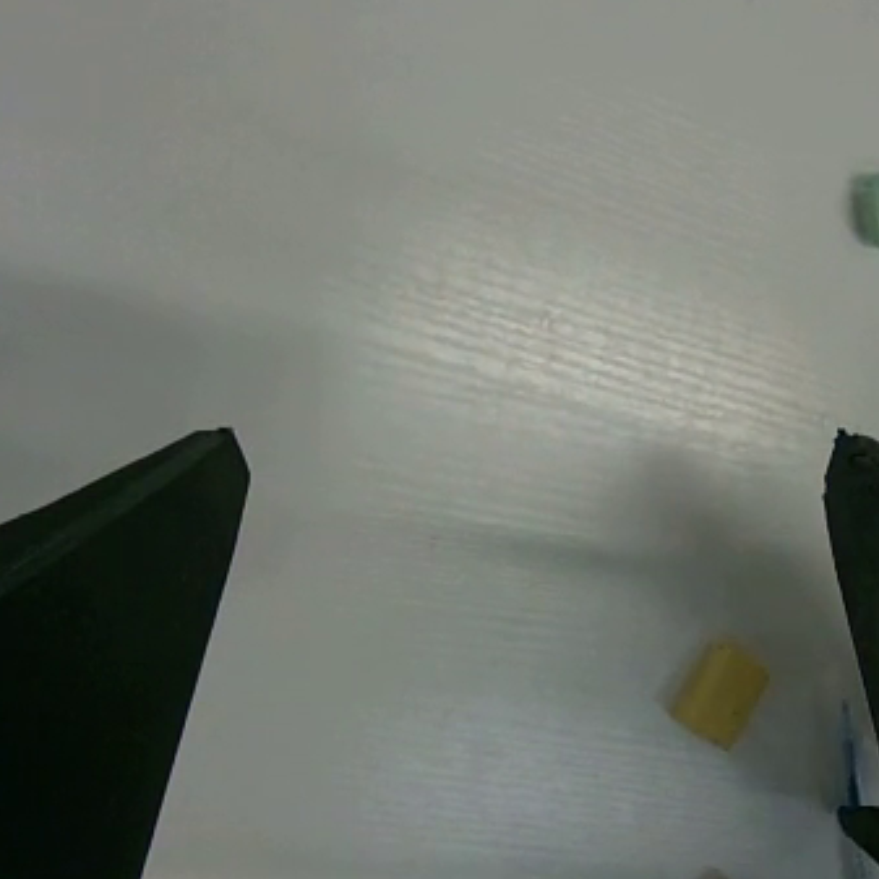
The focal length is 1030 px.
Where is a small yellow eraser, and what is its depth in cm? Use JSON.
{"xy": [726, 684], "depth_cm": 36.2}
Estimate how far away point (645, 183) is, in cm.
35.4
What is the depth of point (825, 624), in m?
0.387
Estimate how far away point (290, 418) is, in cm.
31.4
